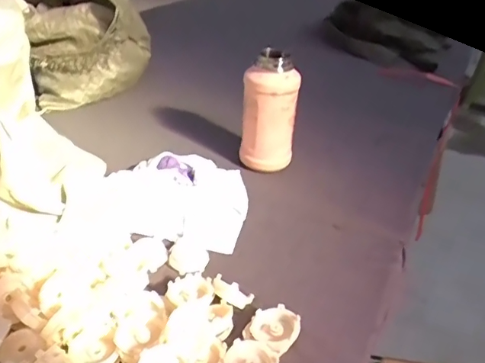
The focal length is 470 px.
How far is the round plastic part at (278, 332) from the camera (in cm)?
54.2
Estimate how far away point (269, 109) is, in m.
0.804
